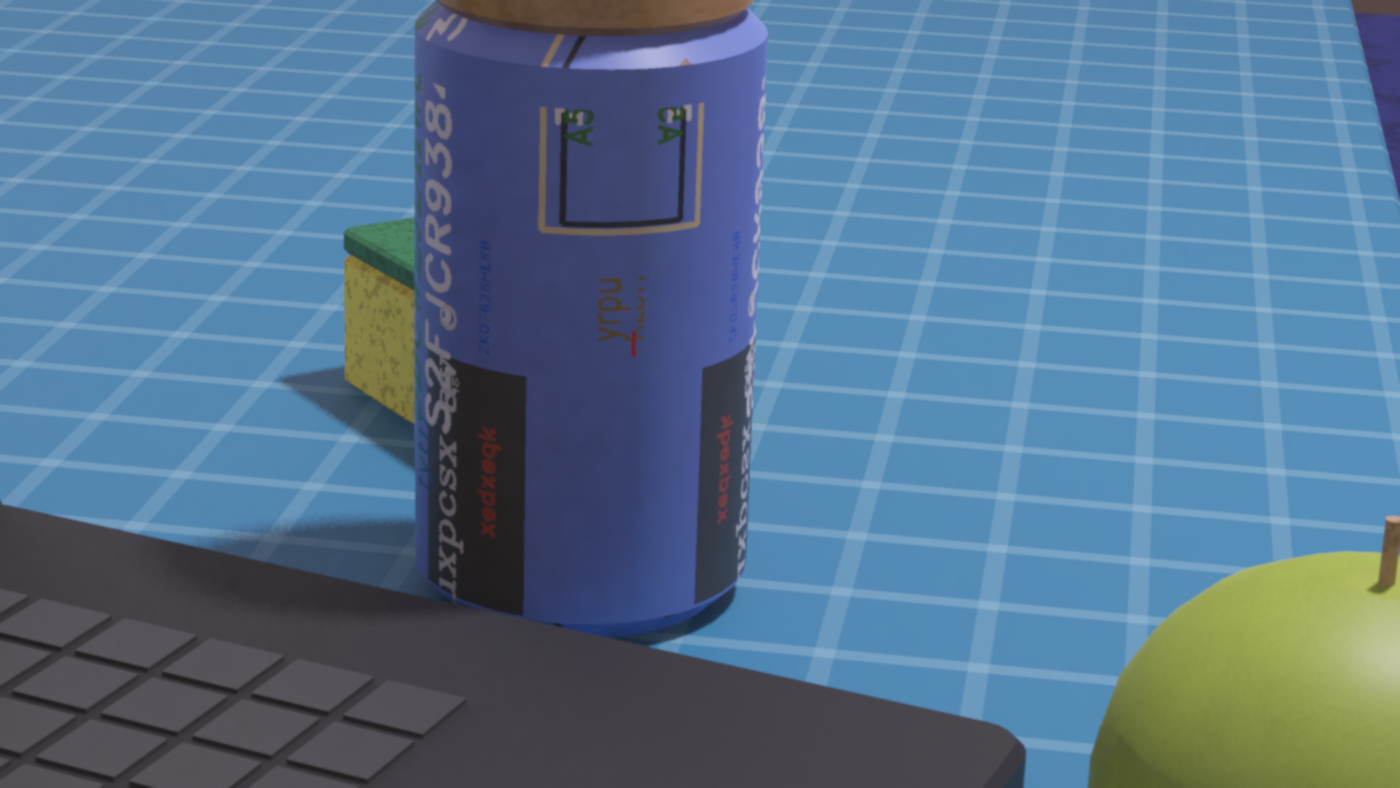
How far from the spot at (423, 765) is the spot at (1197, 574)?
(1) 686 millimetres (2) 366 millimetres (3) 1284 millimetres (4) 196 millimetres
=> (4)
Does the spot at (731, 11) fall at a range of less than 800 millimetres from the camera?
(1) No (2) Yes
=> (2)
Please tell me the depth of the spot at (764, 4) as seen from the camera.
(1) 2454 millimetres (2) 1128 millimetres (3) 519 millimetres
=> (2)
